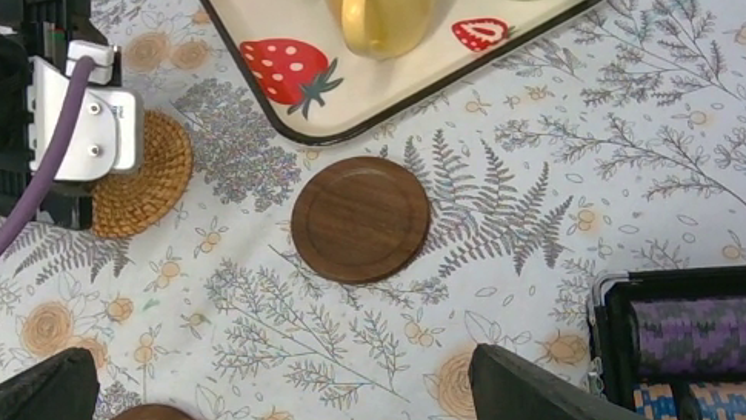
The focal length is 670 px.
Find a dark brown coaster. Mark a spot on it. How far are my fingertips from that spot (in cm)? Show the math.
Where the fingertips would meet: pixel (282, 360), depth ≈ 14.9 cm
Dark brown coaster: pixel (359, 225), depth ≈ 42.9 cm
Forward = object depth - fingertip depth = 42.9 - 14.9 = 28.0 cm
Right of the fingertips ≈ 4.8 cm
Down from the fingertips ≈ -5.3 cm
Total distance = √(forward² + right² + down²) = √(28.0² + 4.8² + (-5.3)²) = 28.9 cm
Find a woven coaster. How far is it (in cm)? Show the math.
Pixel: (137, 197)
Edge pixels: (106, 236), (182, 128)
Size in pixels = √((182 - 106)² + (236 - 128)²) = 132 px
Real size ≈ 9.8 cm
Distance = focal length × real size / size in pixels = 670 × 9.8 / 132 = 49.7 cm
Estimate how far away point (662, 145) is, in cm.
40.3
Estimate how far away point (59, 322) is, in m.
0.467
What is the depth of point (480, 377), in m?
0.146
